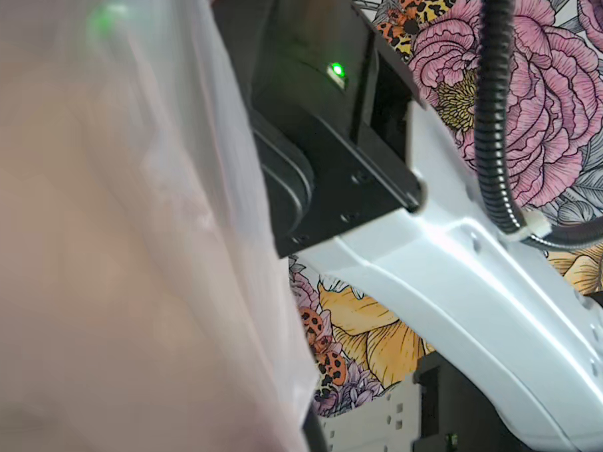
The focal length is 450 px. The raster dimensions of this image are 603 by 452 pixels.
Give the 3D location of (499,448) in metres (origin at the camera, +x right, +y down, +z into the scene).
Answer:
(0.102, 0.105, 0.258)

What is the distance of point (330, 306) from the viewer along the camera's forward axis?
2.773ft

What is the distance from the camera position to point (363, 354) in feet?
2.744

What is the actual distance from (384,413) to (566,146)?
55.0 cm

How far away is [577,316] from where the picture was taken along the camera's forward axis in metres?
0.223

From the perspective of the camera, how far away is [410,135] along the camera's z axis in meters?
0.158

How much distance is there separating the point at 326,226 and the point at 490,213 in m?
0.077

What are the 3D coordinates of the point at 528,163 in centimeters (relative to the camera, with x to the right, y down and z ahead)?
(35.4, -9.7, 71.4)

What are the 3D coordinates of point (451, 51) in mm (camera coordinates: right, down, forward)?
(250, -275, 726)

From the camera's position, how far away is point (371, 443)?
13.29 inches

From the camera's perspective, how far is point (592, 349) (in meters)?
0.224

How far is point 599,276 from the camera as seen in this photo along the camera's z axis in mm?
706

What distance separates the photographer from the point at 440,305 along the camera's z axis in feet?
0.615

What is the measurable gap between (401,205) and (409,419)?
0.696 ft

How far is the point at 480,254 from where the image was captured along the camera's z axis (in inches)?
6.92

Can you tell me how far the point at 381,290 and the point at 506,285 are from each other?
0.049 meters
